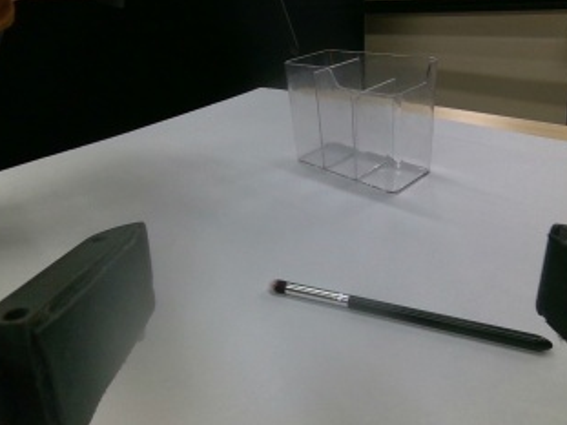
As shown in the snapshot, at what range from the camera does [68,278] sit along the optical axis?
0.068m

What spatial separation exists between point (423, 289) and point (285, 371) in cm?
9.5

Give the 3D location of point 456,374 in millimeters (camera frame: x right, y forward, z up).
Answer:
(81, 180, -76)

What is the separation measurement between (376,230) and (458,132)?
20.6cm

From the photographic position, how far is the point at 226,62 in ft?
3.373

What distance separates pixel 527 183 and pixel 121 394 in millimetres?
323

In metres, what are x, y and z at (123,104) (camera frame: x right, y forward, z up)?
(-0.353, 0.894, 0.238)

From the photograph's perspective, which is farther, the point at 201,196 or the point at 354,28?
the point at 354,28

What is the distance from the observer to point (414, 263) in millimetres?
251

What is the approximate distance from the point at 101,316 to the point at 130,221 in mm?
297

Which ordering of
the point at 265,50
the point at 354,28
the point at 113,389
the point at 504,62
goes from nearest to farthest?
the point at 113,389
the point at 265,50
the point at 504,62
the point at 354,28

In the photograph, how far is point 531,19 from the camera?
121.0 cm

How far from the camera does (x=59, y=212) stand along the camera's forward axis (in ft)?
1.270

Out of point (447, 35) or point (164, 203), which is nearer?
point (164, 203)

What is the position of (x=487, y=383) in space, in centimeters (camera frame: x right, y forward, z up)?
(9.2, 17.3, -7.8)

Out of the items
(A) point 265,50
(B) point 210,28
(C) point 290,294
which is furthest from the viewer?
(A) point 265,50

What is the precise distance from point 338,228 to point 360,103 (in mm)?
102

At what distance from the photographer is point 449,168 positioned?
351mm

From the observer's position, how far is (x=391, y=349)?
198 millimetres

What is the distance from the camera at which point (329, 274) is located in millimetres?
254

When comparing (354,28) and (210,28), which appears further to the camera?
(354,28)

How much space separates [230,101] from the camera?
0.656 m

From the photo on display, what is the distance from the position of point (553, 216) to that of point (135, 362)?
0.287m
